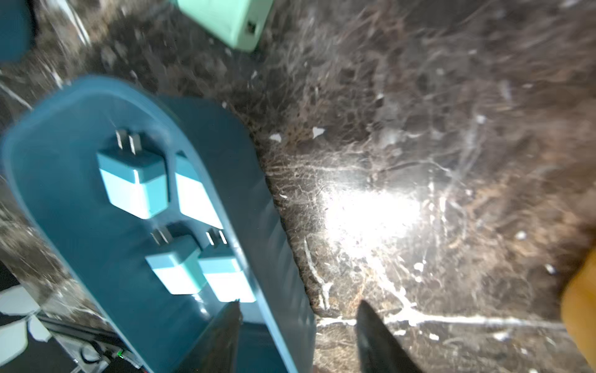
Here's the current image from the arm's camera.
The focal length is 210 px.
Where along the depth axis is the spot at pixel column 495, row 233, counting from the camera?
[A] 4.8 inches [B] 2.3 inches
A
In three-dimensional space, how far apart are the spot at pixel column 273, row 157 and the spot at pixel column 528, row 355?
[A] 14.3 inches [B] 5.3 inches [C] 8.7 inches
C
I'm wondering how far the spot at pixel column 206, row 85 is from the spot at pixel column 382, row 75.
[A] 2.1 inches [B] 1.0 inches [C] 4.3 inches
C
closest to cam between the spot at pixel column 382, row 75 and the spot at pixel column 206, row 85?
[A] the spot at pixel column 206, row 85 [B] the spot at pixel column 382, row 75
B
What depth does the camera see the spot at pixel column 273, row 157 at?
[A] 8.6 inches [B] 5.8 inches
B
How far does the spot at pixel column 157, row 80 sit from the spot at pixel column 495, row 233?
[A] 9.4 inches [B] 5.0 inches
A
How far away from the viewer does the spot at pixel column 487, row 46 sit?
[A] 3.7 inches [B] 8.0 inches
A
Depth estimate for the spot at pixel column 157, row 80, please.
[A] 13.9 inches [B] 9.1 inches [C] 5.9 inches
C
